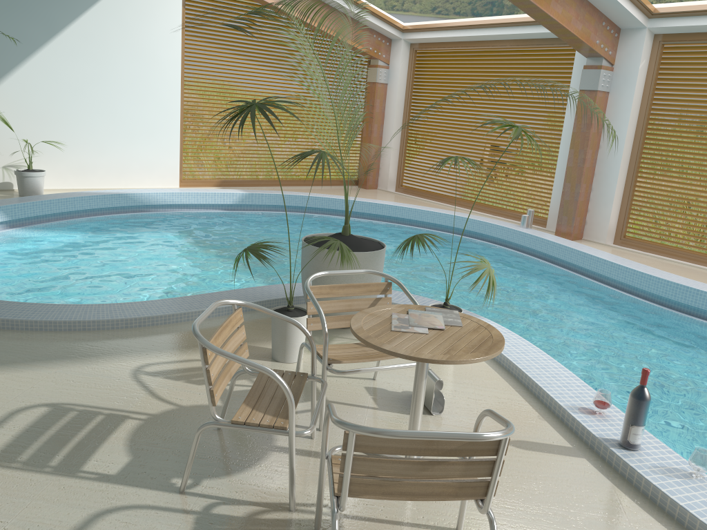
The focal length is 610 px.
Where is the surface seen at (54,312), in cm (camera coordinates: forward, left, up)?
(435, 212, -34)

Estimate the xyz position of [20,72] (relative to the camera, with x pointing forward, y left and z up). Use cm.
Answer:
(895, 487, 281)

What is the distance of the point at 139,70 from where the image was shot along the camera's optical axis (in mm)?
9945

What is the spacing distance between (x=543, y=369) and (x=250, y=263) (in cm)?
417

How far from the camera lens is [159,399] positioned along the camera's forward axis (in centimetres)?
342

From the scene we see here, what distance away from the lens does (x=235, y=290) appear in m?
5.20

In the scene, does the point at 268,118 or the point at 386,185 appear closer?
the point at 268,118

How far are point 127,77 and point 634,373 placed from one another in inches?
338

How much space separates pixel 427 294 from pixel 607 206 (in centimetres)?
391

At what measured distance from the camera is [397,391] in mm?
3768

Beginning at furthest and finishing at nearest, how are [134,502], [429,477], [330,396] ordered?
[330,396] → [134,502] → [429,477]

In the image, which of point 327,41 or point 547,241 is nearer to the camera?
point 547,241

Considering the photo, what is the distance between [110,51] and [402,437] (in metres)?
9.54

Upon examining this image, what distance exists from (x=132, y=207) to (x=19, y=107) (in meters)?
2.12

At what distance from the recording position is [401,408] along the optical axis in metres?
3.56

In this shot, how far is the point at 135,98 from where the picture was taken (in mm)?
10018

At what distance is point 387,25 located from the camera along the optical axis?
1190 cm

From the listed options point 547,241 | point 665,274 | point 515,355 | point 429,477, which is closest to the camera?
point 429,477

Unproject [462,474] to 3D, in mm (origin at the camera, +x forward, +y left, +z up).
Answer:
(2024, -362, -693)

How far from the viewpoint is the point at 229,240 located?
27.7ft

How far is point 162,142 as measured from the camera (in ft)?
34.3

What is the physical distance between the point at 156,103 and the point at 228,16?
2245mm
